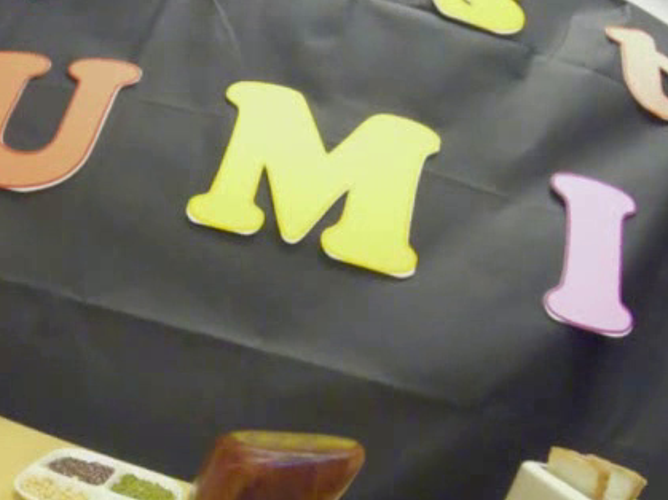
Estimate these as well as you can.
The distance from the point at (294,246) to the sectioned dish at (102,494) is 494 millimetres.
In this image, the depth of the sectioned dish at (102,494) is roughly 402 millimetres.
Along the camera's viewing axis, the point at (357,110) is 866 millimetres out.
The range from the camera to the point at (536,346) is 773 millimetres.
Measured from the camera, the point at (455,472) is 717 millimetres away.
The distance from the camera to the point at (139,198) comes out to 760 millimetres.
